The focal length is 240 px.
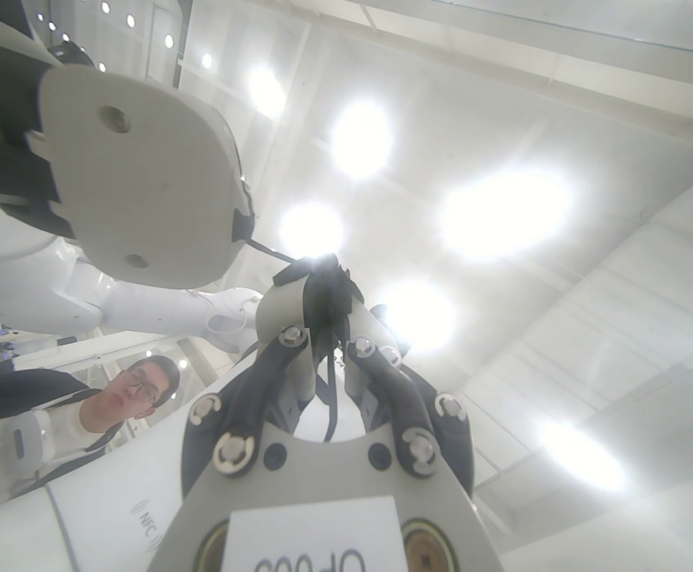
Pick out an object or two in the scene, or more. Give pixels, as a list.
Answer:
- black zip tie (329, 379)

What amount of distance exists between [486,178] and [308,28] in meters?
3.706

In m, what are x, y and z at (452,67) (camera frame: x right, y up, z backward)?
(1.763, 3.179, -3.553)

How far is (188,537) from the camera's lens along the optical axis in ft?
0.162

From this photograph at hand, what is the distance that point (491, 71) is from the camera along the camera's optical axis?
342.6 centimetres

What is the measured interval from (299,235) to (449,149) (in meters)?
2.883

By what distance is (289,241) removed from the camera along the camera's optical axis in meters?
4.752

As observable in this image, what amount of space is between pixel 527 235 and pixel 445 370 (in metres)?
2.639

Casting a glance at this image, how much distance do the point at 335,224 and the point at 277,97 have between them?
2.368 m

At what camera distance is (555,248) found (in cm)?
363.3

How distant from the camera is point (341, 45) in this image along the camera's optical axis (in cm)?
385.1

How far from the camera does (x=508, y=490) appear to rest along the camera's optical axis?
3913 millimetres

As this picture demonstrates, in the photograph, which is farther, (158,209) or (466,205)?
(466,205)

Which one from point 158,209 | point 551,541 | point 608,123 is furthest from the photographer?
point 551,541

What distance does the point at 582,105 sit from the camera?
3.101 m

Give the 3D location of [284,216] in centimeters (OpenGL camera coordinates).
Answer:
(-94.1, 130.8, -465.8)

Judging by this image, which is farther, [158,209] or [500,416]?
[500,416]

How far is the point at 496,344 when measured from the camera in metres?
4.158
